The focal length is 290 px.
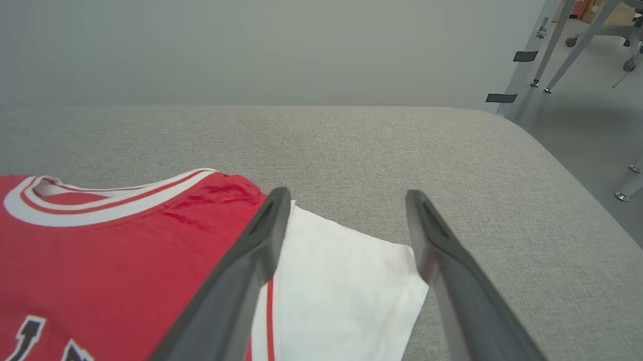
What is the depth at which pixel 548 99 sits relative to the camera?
1.351 m

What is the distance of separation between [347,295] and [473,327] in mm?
148

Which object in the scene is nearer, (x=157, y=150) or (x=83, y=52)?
(x=157, y=150)

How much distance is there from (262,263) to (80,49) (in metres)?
0.717

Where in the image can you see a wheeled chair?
(640, 10)

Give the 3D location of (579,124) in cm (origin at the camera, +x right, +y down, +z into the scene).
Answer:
(112.6, -24.3, 117.5)

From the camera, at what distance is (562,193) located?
29.5 cm

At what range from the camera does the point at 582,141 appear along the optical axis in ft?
3.568

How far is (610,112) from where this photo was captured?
4.121 feet

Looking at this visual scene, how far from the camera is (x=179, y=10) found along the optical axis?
1.674ft

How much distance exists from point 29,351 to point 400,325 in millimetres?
219

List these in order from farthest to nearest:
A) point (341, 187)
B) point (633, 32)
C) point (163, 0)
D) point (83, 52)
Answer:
point (633, 32) → point (83, 52) → point (163, 0) → point (341, 187)

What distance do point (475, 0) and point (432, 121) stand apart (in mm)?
281

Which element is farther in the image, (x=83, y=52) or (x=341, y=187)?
(x=83, y=52)

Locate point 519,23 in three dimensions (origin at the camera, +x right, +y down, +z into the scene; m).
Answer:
(0.371, -0.294, 0.505)

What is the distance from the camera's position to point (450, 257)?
0.076 m

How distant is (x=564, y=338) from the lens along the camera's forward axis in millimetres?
186

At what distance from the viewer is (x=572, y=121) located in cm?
119.7
